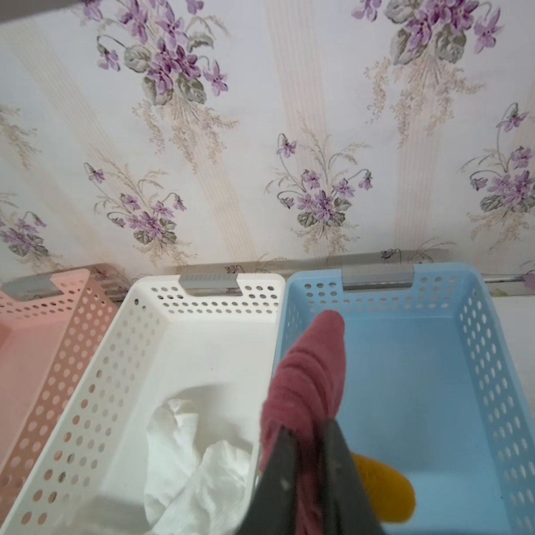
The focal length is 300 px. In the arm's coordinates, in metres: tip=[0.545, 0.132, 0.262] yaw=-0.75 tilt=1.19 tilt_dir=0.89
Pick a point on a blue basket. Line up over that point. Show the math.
Blue basket: pixel (433, 415)
Where the gripper would land: (305, 436)
Offset right in the picture ≈ 0.093 m
Offset up in the picture ≈ 0.075 m
Picture right, in the arm's axes = (cos(yaw), sin(yaw)) = (cos(-0.75), sin(-0.75)) = (0.732, -0.682)
Picture up, in the arm's axes = (-sin(yaw), cos(yaw)) = (0.682, 0.732)
Move = offset right * picture right + offset up * picture up = 0.093 * (0.732, -0.682) + 0.075 * (0.682, 0.732) = (0.119, -0.009) m
New position = tip + move = (0.545, 0.132) + (0.119, -0.009) = (0.664, 0.123) m
Length of the move = sqrt(0.119^2 + (-0.009)^2) = 0.119 m
Lined up before moving (within 0.02 m)? 0.119 >= 0.02, so no
